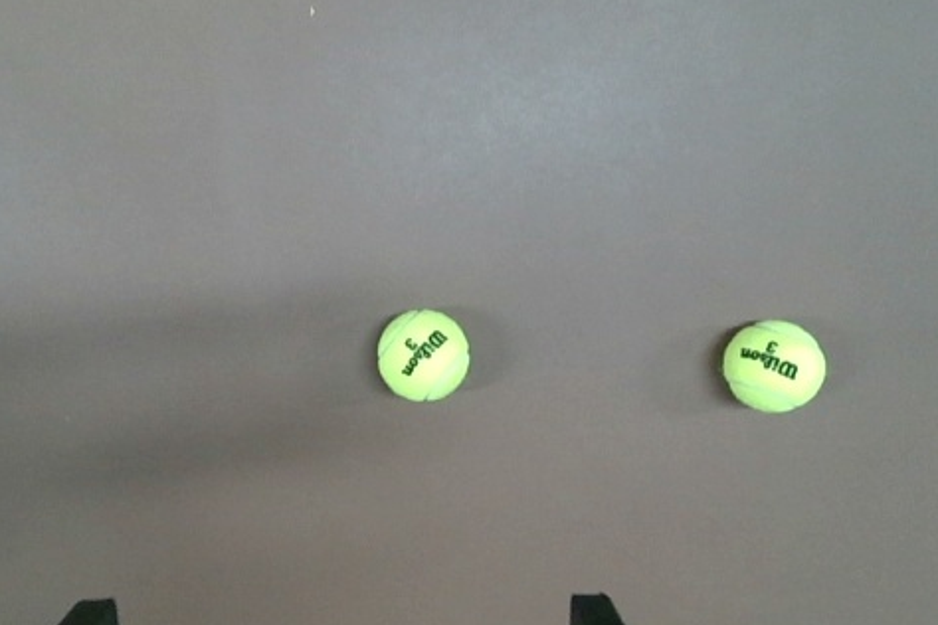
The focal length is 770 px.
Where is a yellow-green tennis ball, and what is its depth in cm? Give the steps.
Pixel: (424, 353)
Opposite edges: (378, 356), (468, 356)
Apparent span = 468 - 378 = 90 px
Physical span ≈ 6.4 cm
Distance = focal length * physical span / apparent span = 770 * 6.4 / 90 = 54.8 cm
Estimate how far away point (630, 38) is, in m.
0.562
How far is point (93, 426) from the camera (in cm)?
61.9
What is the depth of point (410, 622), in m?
0.649
